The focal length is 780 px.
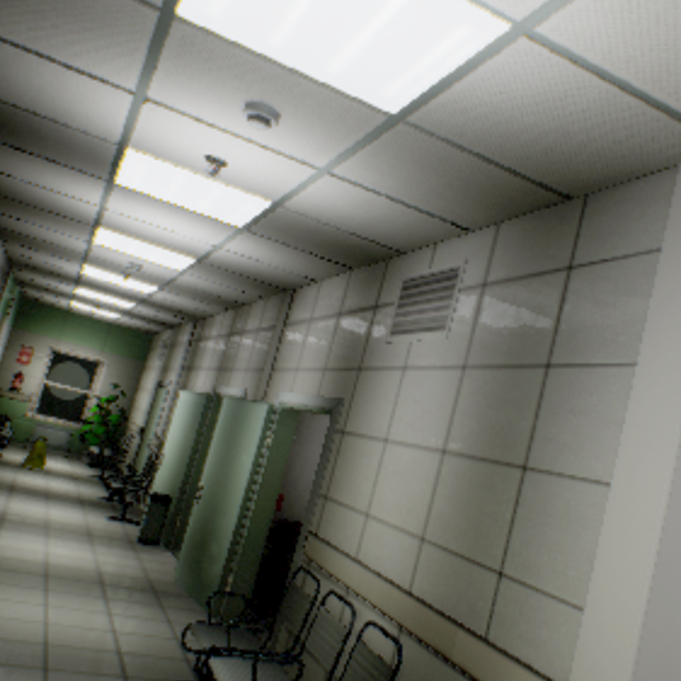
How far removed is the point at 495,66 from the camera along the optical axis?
2.75 metres

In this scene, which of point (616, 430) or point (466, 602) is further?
point (466, 602)

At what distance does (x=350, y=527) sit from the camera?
5149mm

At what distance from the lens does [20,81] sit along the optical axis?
436 cm

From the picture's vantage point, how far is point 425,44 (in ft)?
9.04

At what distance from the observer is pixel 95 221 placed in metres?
7.64

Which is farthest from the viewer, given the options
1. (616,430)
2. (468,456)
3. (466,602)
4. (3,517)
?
(3,517)

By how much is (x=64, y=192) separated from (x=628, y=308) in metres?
5.10

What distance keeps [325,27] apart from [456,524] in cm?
241

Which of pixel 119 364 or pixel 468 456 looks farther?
pixel 119 364

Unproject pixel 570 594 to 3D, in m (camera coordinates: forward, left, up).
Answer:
(2.94, -0.91, -1.00)

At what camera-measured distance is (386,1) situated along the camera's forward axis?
2.57 metres

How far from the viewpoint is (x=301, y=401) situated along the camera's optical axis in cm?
685

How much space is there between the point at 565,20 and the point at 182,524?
29.6 feet

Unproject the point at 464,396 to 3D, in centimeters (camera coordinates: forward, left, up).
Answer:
(421, -70, -31)

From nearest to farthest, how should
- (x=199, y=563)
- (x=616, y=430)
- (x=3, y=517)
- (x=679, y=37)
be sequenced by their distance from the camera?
1. (x=679, y=37)
2. (x=616, y=430)
3. (x=199, y=563)
4. (x=3, y=517)

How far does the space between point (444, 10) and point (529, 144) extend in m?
0.92

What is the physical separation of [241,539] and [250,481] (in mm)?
541

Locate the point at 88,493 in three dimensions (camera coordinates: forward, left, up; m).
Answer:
(13.76, 4.20, -2.62)

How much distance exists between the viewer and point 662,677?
2.56 metres

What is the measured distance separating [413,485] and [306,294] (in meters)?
3.69

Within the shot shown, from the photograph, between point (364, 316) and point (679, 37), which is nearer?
point (679, 37)

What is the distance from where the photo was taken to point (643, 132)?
2.88 m
